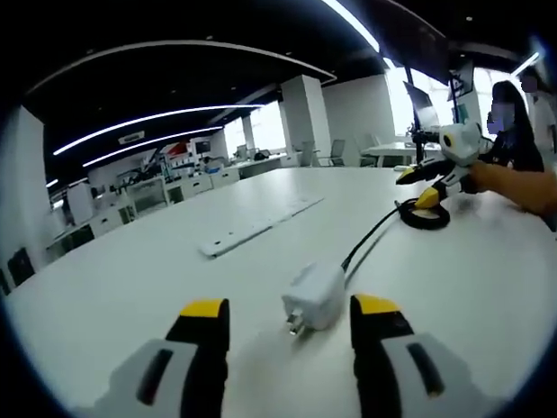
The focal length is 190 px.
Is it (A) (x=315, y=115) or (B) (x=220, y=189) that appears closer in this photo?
(B) (x=220, y=189)

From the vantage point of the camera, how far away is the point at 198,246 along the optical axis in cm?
31.3

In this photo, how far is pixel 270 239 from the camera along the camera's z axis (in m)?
0.298

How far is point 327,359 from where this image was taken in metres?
0.098

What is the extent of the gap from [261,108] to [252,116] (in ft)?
1.621

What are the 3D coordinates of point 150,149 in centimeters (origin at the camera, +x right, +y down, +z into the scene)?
(-456.8, -209.7, 540.5)

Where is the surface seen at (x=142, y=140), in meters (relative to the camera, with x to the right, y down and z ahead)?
(-4.728, -2.351, 5.019)

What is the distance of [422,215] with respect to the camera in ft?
0.789

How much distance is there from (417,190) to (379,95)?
4731 millimetres

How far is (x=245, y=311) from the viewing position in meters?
0.160

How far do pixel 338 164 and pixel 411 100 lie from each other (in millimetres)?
2842

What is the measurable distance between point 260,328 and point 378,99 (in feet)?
16.777

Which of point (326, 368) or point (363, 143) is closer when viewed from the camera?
point (326, 368)

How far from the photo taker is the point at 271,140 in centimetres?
617.7

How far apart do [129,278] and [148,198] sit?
6.024 feet

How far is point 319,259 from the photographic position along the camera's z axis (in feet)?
0.722

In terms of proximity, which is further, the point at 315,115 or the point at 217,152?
the point at 217,152

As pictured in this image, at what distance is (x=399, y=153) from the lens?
1683mm

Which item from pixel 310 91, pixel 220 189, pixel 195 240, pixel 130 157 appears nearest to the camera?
pixel 195 240

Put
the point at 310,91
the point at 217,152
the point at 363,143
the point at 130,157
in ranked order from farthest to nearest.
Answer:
the point at 217,152 > the point at 130,157 > the point at 310,91 > the point at 363,143

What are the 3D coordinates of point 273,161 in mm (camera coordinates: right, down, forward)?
(-89, -755, 2976)

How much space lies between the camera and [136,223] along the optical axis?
0.574m

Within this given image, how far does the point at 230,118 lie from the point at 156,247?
7166 mm
